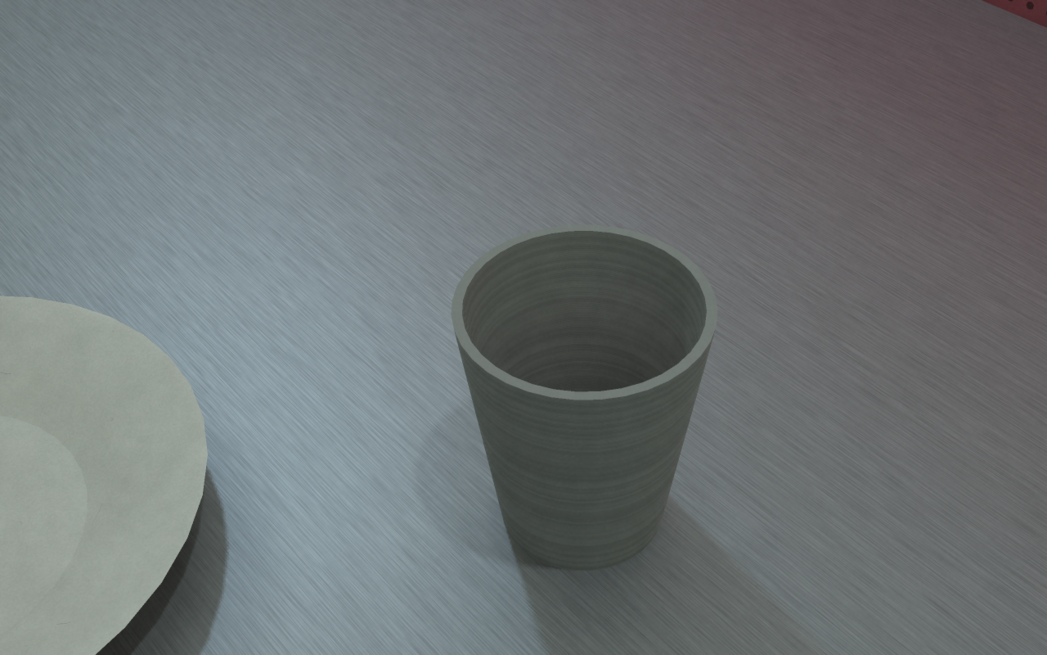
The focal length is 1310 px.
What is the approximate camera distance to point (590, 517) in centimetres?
37.7

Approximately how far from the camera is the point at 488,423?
36.5 cm

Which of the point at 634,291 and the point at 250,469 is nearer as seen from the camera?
the point at 634,291

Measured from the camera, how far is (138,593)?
37.1cm

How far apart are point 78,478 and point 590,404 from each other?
18.8 cm

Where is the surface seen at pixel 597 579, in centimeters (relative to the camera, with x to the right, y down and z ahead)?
(2.2, 7.6, 39.7)

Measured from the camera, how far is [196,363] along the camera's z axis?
47.3 centimetres

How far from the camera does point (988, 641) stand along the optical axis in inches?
14.86

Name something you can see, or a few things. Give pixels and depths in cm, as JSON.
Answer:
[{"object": "cup", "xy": [583, 336], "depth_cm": 40.8}]

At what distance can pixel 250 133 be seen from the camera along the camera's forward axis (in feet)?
1.913

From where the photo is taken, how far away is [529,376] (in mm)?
411

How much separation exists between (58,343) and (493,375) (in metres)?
0.193

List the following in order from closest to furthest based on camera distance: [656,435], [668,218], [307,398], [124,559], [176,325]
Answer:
[656,435] → [124,559] → [307,398] → [176,325] → [668,218]

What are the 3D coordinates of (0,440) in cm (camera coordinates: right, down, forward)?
(-17.6, 3.8, 44.1)

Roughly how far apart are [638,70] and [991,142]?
161 millimetres

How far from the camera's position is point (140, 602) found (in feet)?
1.208

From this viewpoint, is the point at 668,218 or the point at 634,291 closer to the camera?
the point at 634,291

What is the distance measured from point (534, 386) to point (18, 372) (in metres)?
0.214
